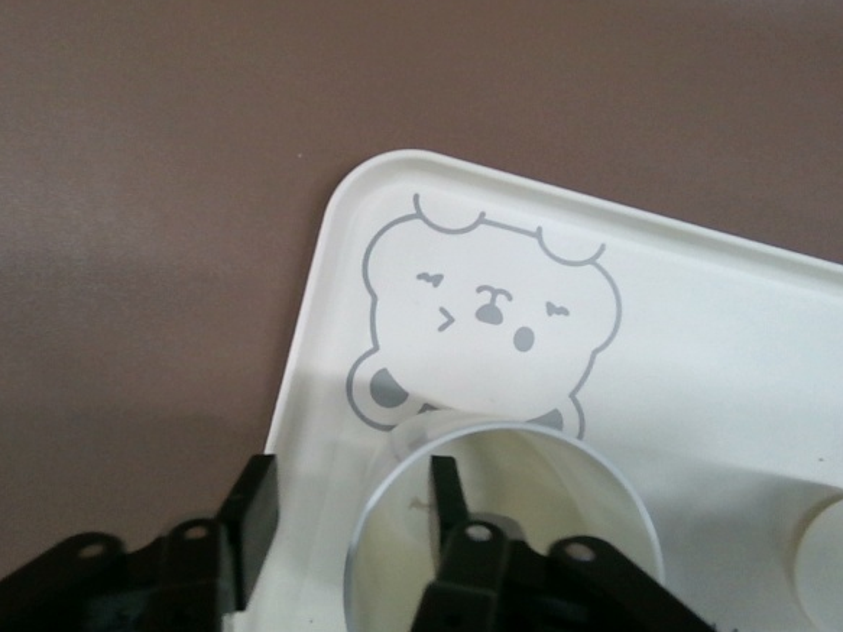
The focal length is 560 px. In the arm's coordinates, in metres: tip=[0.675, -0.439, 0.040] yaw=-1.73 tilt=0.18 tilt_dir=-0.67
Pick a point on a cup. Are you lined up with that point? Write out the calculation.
Cup: at (524, 472)
Going straight down, the gripper lands at: (351, 506)
Gap right in the image ≈ 0.063 m
Gap up in the image ≈ 0.001 m
Image right, in the arm's axes = (cos(yaw), sin(yaw)) = (cos(-1.73), sin(-1.73)) = (-0.159, -0.987)
Image up, in the arm's axes = (-sin(yaw), cos(yaw)) = (0.987, -0.159)
Move = gap right × image right + gap up × image up = 0.063 × (-0.159, -0.987) + 0.001 × (0.987, -0.159) = (-0.009, -0.062) m
New position = tip + move = (0.675, -0.439) + (-0.009, -0.062) = (0.666, -0.501) m
Distance to move = √((-0.009)² + (-0.062)²) = 0.063 m
Lined up (within 0.02 m)? 0.063 ≥ 0.02, so no
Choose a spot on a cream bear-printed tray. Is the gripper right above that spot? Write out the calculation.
Cream bear-printed tray: at (675, 344)
Going straight down, the gripper lands at: (351, 506)
Gap right in the image ≈ 0.131 m
Gap up in the image ≈ 0.044 m
Image right, in the arm's axes = (cos(yaw), sin(yaw)) = (cos(-1.73), sin(-1.73)) = (-0.159, -0.987)
Image up, in the arm's axes = (-sin(yaw), cos(yaw)) = (0.987, -0.159)
Move = gap right × image right + gap up × image up = 0.131 × (-0.159, -0.987) + 0.044 × (0.987, -0.159) = (0.023, -0.136) m
New position = tip + move = (0.675, -0.439) + (0.023, -0.136) = (0.698, -0.575) m
Distance to move = √(0.023² + (-0.136)²) = 0.138 m
Lined up (within 0.02 m)? 0.138 ≥ 0.02, so no
